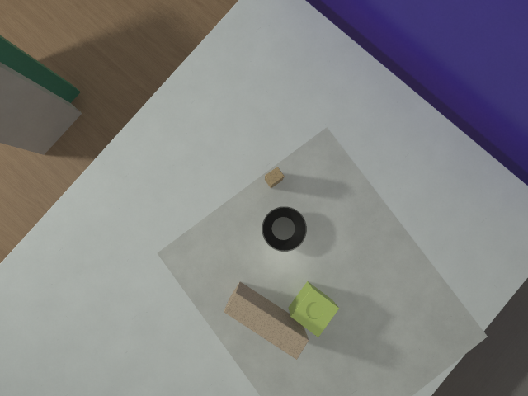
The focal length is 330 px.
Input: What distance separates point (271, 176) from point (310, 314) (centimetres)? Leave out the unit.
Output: 25.9
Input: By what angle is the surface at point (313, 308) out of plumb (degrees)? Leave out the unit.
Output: 90
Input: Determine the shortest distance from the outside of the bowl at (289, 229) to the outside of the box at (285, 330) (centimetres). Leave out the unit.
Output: 9.2
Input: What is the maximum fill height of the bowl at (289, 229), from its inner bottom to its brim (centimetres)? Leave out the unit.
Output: 3.1
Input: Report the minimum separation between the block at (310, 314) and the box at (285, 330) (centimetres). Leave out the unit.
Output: 0.6
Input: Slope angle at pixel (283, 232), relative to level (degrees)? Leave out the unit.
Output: 0
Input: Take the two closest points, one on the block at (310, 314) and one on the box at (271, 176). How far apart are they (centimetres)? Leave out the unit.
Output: 19.8
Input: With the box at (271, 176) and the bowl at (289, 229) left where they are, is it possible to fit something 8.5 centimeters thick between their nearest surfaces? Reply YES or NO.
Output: NO
